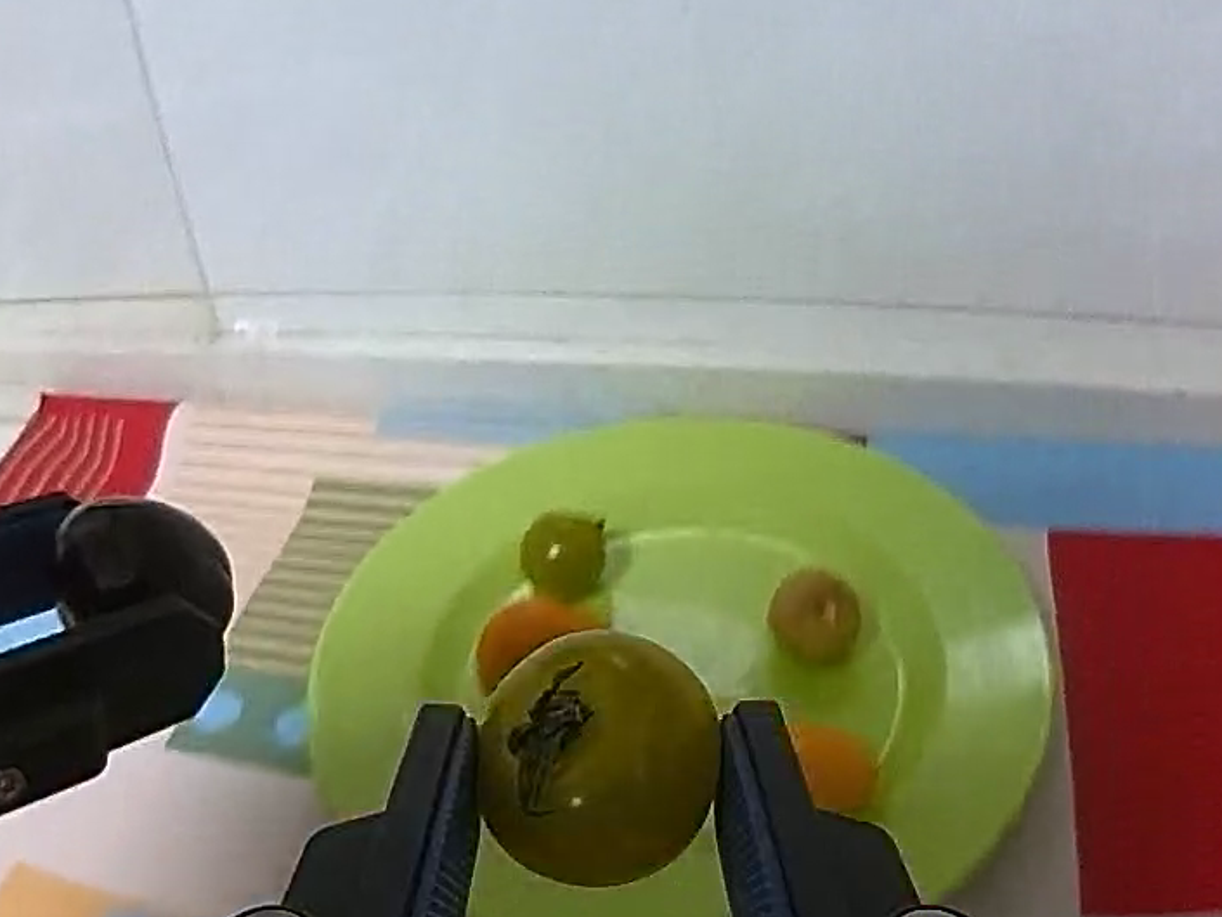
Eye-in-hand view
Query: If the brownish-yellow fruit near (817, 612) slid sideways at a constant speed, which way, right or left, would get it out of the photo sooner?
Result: right
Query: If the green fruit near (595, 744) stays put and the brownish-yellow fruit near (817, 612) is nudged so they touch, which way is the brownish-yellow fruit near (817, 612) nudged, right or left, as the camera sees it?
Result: left
